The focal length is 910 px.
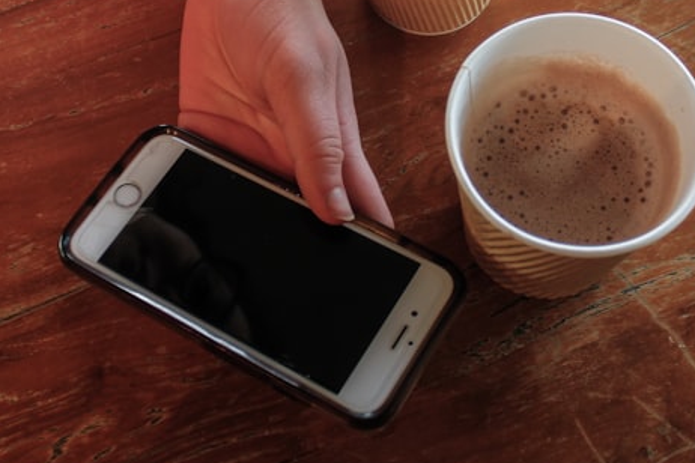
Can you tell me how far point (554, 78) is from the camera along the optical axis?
495mm

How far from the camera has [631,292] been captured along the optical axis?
1.73 feet

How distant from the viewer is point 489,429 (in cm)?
51

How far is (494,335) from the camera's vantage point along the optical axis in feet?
1.71

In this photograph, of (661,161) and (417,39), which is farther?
(417,39)

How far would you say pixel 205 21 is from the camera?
56cm

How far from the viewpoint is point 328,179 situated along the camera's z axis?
492mm

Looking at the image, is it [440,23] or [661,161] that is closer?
[661,161]

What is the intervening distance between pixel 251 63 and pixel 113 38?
0.36ft

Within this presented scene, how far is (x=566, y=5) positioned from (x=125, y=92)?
0.29m

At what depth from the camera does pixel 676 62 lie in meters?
0.45

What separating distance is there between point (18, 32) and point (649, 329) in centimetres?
43

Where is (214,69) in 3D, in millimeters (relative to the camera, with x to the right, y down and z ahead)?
(-84, -102, 560)

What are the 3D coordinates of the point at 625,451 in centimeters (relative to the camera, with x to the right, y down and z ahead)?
(14, 11, 50)

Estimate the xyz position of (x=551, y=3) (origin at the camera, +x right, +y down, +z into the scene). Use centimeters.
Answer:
(13, -15, 58)

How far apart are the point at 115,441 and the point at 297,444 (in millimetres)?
101

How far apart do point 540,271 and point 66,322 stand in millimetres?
269

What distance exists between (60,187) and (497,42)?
0.91 feet

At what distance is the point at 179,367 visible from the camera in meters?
0.52

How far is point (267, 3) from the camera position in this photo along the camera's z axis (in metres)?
0.54
